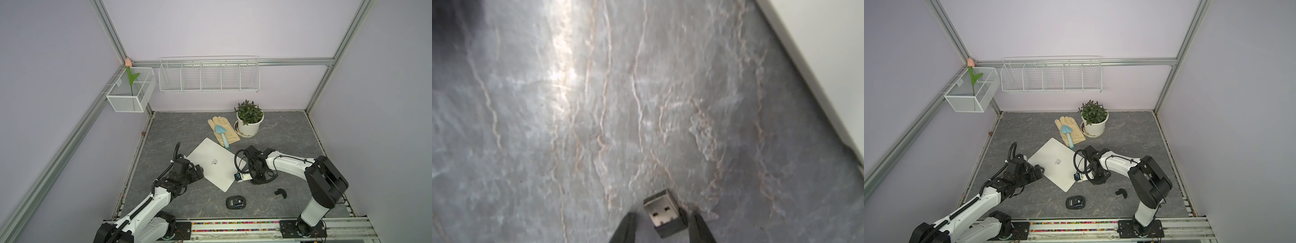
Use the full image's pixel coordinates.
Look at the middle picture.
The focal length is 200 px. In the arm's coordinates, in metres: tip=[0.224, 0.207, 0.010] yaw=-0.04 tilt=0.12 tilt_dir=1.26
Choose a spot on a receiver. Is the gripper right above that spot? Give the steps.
Receiver: pixel (665, 218)
Where the gripper would land: (661, 228)
Error right in the image ≈ 0.002 m
Error up in the image ≈ 0.008 m
Image right, in the arm's axes = (cos(yaw), sin(yaw)) = (cos(-0.04), sin(-0.04)) = (0.999, -0.040)
Image up, in the arm's axes = (-sin(yaw), cos(yaw)) = (0.040, 0.999)
Move = error right * image right + error up * image up = 0.002 * (0.999, -0.040) + 0.008 * (0.040, 0.999) = (0.002, 0.008) m
Goal = tip + move = (0.224, 0.207) + (0.002, 0.008) = (0.226, 0.215) m
Distance to move = sqrt(0.002^2 + 0.008^2) = 0.008 m
Lined up (within 0.02 m)? 0.008 < 0.02, so yes
